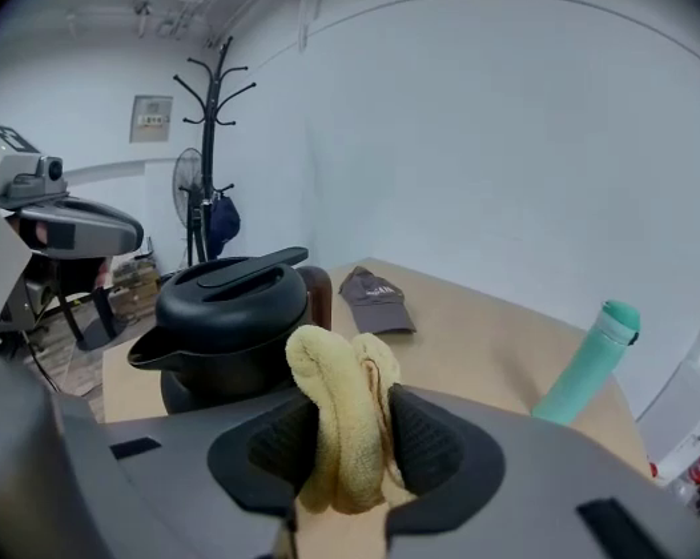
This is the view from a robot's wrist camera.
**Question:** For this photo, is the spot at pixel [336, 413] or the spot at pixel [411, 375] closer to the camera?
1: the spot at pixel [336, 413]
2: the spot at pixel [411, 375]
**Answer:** 1

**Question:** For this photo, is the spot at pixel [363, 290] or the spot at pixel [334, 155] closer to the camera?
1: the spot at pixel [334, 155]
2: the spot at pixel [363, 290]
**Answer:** 2

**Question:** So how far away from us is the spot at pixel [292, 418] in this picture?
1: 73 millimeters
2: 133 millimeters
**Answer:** 1

